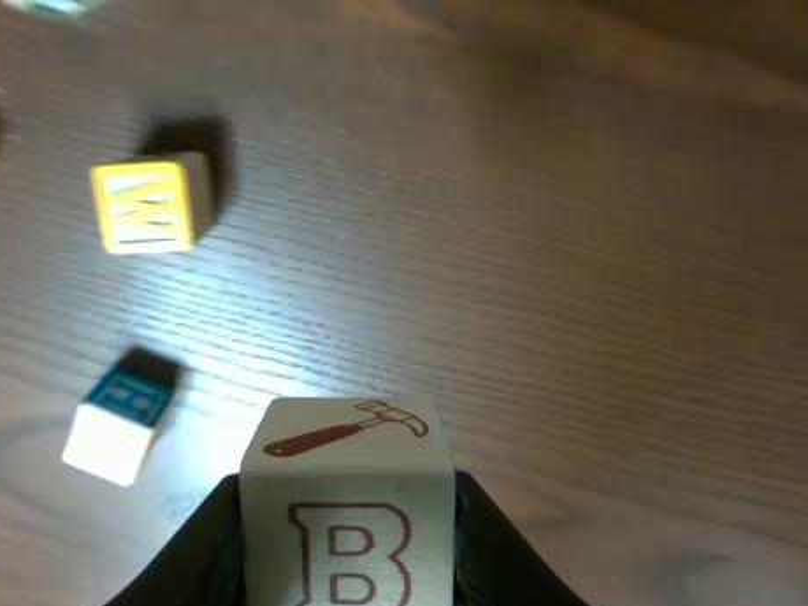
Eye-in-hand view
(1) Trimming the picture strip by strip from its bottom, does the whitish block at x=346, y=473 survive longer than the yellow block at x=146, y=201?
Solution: no
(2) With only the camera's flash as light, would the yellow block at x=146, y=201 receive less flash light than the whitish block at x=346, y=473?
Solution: yes
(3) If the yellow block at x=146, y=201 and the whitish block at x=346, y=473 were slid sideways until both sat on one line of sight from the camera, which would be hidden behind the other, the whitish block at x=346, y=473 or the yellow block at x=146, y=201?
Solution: the yellow block
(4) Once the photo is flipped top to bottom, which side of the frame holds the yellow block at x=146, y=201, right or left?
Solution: left
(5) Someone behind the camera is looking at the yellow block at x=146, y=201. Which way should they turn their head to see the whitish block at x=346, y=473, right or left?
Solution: right
